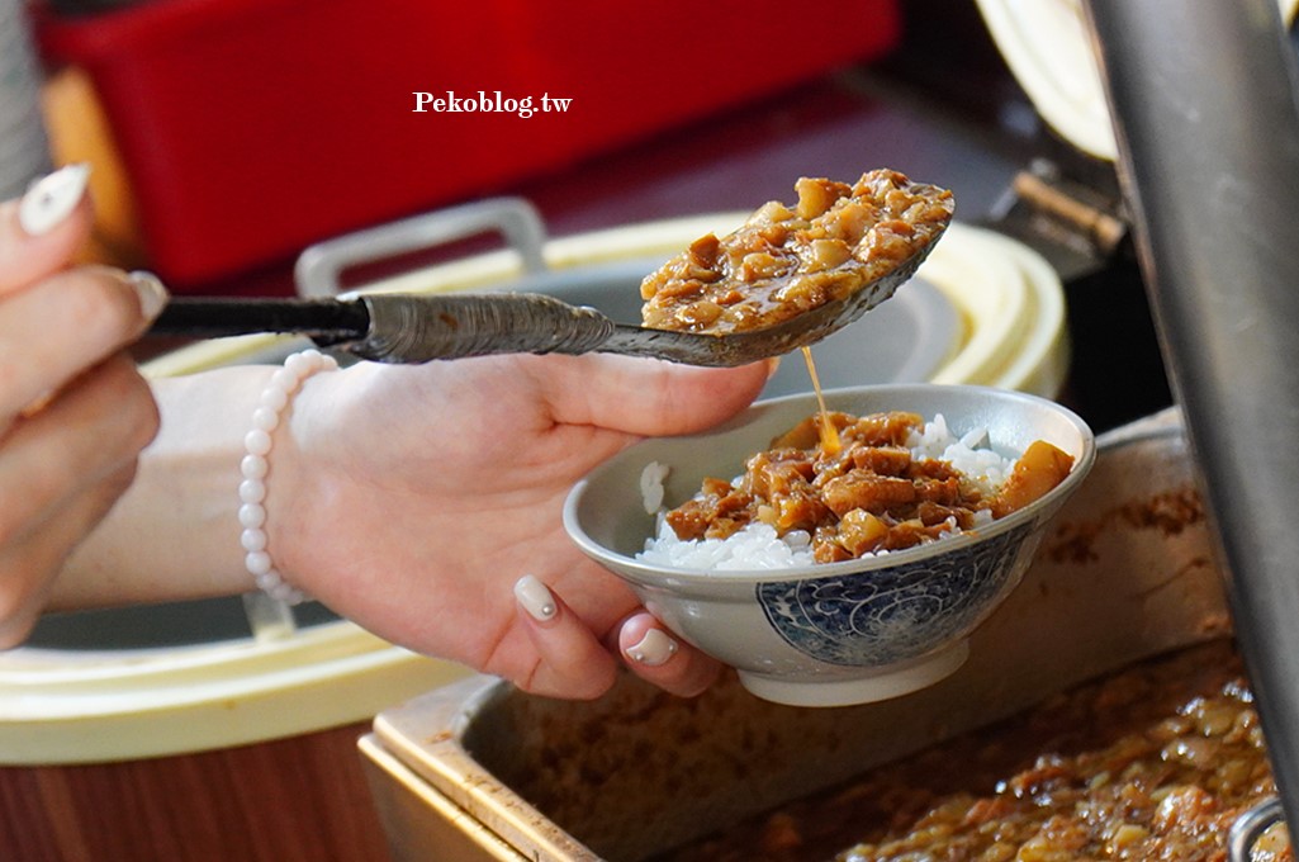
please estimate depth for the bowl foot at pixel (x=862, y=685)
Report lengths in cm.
56.9 centimetres.
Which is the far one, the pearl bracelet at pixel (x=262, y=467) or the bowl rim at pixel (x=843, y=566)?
The pearl bracelet.
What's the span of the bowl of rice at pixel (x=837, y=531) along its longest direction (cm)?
11.7 centimetres.
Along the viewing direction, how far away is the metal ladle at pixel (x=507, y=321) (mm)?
497 millimetres.
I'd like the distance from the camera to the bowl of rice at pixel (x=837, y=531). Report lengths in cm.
56.1 centimetres.
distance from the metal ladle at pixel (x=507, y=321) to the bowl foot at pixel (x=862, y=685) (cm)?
13.3 centimetres.
